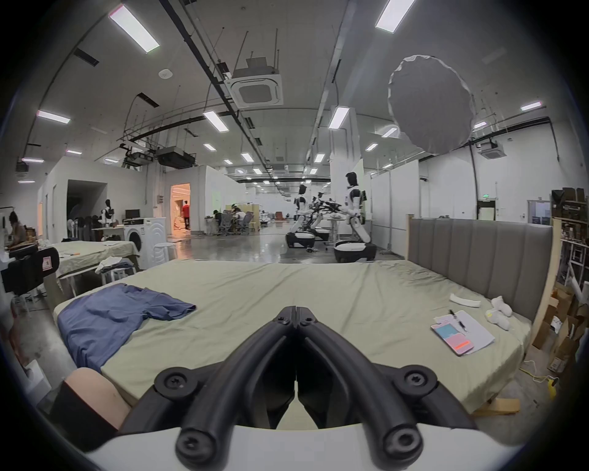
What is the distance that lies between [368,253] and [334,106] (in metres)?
6.214

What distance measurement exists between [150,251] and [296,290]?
8.868 ft

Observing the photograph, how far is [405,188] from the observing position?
274.9cm

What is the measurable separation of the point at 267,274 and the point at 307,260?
2327mm

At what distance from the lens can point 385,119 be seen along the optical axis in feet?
20.133

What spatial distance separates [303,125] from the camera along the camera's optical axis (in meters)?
7.076

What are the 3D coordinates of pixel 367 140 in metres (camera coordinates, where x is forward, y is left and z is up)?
(7.507, -3.724, 4.813)

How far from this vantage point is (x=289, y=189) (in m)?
8.593

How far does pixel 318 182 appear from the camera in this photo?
852.7 cm

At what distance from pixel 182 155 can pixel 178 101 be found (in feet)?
7.528

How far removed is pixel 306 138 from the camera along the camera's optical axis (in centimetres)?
803.2

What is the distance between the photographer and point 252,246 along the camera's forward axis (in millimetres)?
4767

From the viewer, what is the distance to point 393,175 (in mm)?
3134

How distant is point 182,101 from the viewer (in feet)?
13.855

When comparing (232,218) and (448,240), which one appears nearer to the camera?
(448,240)

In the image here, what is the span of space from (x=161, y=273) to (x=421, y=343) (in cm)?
136.7

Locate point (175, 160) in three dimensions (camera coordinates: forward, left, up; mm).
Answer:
(5746, 4933, 3140)

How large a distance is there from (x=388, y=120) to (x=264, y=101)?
6334 millimetres

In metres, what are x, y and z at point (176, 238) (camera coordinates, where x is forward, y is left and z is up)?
(6.093, 4.812, -0.127)

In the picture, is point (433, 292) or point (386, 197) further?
point (386, 197)

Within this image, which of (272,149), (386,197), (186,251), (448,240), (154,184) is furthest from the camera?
(272,149)

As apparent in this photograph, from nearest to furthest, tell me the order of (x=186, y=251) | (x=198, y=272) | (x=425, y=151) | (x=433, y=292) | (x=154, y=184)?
1. (x=433, y=292)
2. (x=198, y=272)
3. (x=425, y=151)
4. (x=186, y=251)
5. (x=154, y=184)

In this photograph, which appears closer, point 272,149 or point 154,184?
point 154,184
